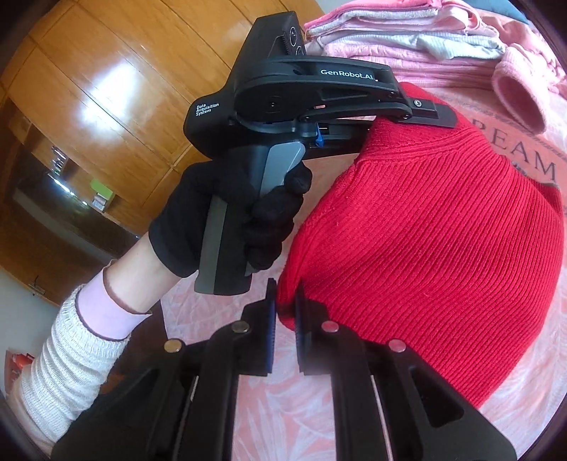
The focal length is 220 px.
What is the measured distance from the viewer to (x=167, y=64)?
92.0 centimetres

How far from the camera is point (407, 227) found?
0.104 m

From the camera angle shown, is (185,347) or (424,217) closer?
(185,347)

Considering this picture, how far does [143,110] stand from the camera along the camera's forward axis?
100.6cm

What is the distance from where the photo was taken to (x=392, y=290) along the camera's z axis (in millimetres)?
99

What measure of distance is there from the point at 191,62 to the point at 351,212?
156.2 cm

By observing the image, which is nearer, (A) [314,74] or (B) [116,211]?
(A) [314,74]

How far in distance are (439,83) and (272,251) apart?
438 mm

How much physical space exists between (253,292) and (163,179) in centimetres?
139.4

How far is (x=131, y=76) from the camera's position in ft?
2.714

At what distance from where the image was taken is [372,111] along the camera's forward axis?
3.69 inches

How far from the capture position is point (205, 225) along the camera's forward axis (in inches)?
5.43

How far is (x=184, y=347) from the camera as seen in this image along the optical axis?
6.5 centimetres

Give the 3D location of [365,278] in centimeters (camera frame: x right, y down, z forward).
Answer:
(4.3, 2.5, 10.9)

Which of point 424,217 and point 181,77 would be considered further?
point 181,77

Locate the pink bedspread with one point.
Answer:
(531, 418)

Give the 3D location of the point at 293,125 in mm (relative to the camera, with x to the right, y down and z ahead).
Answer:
(5, -58, 108)

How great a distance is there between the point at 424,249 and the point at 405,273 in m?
0.016

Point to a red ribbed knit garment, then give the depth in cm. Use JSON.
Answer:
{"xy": [442, 231], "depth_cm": 9.4}
